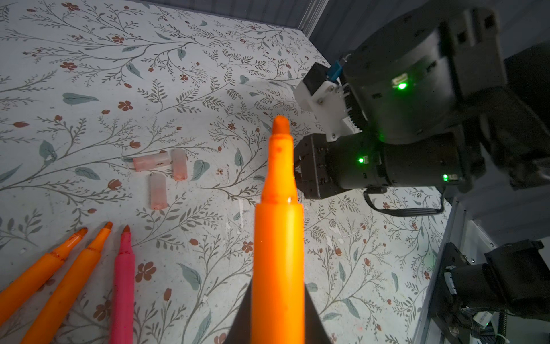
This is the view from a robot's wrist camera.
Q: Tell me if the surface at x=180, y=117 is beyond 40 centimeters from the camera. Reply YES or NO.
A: NO
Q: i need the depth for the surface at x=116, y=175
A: 21.2 centimeters
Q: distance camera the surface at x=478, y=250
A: 47.8 centimeters
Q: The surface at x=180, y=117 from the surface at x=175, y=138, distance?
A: 3.7 centimeters
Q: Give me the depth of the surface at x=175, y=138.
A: 26.6 centimeters
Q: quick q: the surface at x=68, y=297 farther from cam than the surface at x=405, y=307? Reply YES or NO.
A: NO
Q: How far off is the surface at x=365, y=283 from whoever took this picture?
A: 28.7 centimeters
